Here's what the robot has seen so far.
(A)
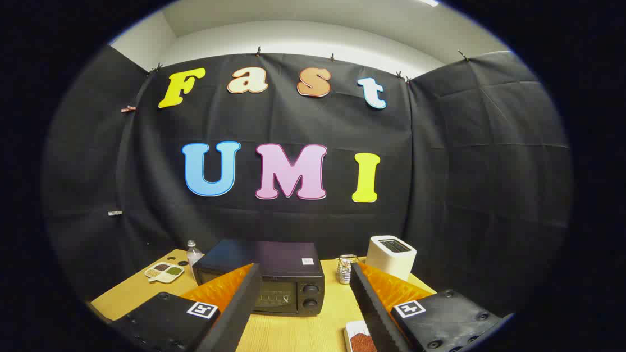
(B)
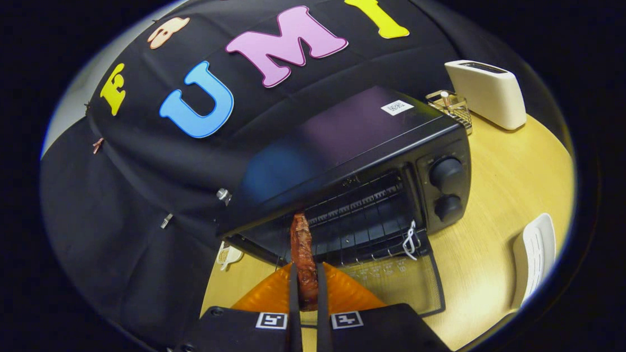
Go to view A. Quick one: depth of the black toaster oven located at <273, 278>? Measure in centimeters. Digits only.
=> 34.3
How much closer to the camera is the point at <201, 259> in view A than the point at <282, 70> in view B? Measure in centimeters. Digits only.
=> 17.6
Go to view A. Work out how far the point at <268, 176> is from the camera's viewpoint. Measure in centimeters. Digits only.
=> 89.1
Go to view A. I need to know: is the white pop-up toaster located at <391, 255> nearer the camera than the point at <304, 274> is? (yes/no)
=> No
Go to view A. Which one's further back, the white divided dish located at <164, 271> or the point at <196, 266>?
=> white divided dish located at <164, 271>
